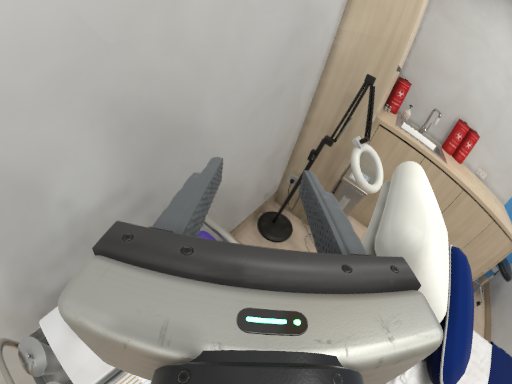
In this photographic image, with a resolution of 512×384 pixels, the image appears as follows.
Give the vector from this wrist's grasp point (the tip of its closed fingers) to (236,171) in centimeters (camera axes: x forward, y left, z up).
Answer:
(69.5, 8.7, 6.9)

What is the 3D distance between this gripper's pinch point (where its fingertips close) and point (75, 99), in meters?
0.333

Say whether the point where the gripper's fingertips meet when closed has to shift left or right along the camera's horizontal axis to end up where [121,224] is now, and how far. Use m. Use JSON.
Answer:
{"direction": "left", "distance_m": 0.060}

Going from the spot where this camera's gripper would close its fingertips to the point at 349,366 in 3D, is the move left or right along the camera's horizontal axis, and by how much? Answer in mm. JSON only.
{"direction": "right", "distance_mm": 19}

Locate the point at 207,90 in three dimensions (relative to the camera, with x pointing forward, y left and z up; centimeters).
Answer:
(49.7, 12.2, 25.5)

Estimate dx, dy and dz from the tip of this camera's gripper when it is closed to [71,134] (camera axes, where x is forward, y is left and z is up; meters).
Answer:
(0.067, 0.328, 0.084)

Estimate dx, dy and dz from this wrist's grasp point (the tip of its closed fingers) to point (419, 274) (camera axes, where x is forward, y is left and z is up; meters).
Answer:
(0.020, -0.222, -0.131)

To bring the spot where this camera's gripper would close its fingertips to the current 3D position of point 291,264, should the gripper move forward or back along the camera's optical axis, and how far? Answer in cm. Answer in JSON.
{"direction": "back", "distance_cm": 13.5}

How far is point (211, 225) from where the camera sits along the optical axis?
46.6cm

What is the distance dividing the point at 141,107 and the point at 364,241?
1.575ft

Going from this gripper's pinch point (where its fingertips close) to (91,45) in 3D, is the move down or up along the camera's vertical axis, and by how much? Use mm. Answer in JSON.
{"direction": "up", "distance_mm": 211}

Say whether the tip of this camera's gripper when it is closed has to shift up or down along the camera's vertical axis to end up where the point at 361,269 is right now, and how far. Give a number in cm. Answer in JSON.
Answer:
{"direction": "down", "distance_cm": 4.6}

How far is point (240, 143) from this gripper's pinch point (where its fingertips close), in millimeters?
610

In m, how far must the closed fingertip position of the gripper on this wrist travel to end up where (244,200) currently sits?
0.984

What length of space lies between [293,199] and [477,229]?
1.525m

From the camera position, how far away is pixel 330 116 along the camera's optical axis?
1.096 metres

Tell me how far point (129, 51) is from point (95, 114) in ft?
0.414

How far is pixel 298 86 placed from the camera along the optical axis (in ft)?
2.897

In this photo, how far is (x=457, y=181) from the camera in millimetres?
1034

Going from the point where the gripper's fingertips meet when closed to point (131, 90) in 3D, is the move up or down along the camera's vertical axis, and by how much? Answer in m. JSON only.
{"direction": "up", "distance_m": 0.175}
